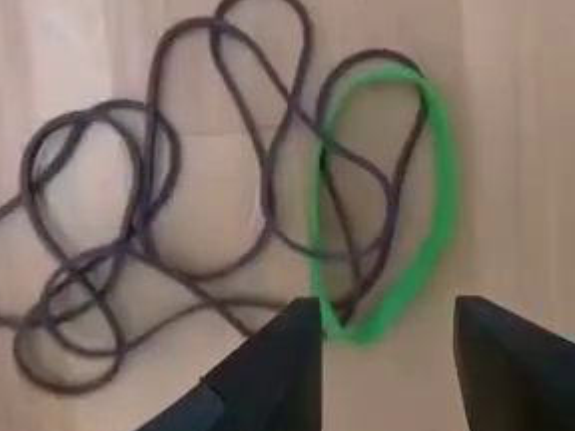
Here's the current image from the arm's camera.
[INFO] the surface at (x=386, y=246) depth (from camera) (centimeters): 17.9
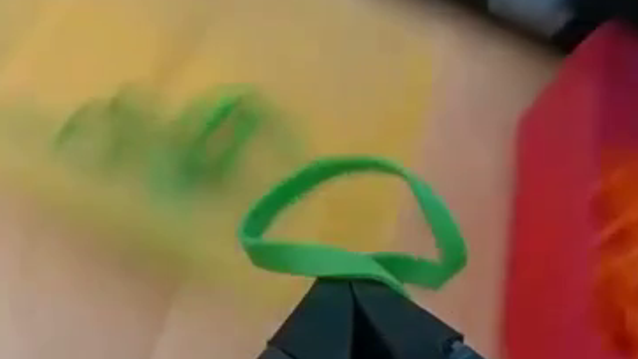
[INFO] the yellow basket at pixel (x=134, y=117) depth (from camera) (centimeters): 25.6
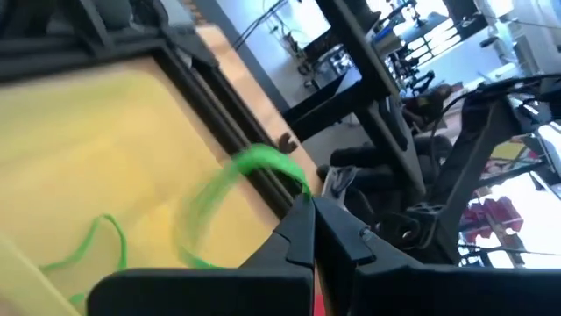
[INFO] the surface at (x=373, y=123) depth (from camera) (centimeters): 89.2
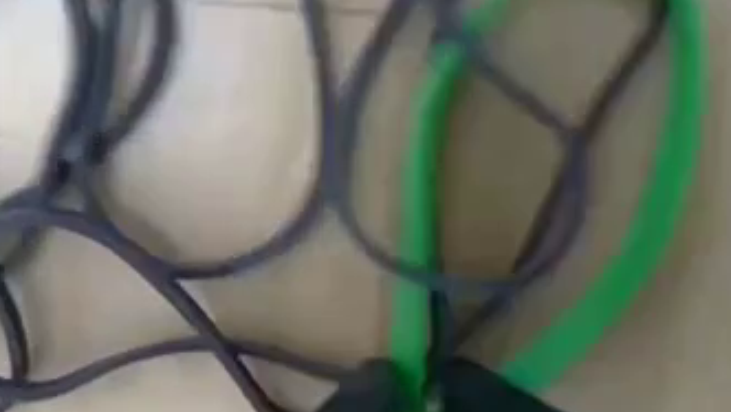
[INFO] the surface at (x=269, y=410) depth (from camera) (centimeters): 10.9
